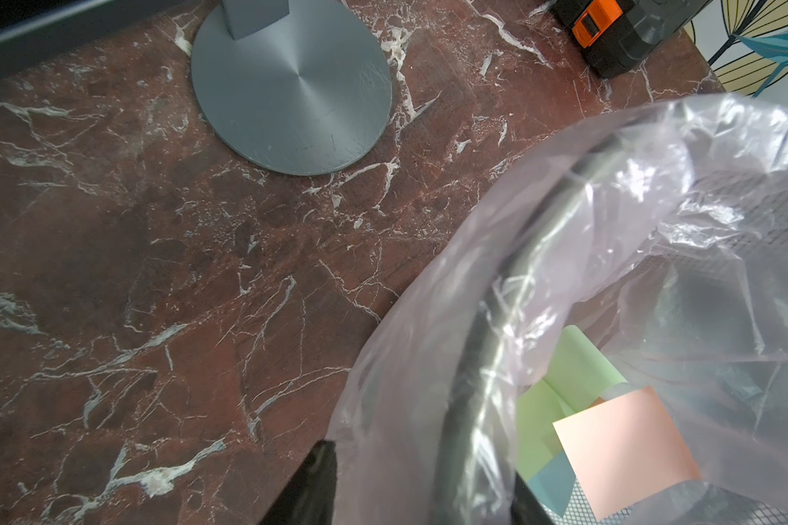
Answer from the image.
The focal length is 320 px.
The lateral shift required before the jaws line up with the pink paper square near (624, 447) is 142 mm right.
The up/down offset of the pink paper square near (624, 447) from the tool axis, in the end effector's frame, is 98 mm down.
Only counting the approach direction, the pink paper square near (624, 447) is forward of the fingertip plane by 72 mm.
